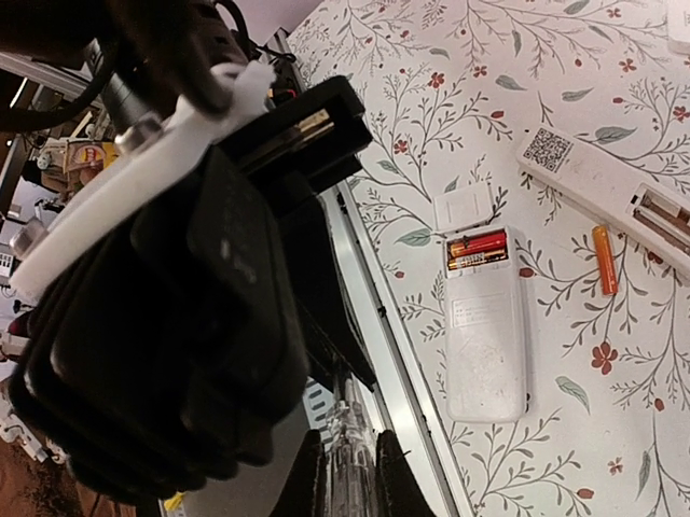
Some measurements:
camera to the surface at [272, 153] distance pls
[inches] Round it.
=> 4
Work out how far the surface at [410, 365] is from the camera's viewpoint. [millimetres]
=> 270
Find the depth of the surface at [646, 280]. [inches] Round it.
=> 7
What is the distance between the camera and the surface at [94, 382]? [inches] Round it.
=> 1
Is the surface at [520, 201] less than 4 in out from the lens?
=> no
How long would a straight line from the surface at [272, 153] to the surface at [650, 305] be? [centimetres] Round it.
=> 22
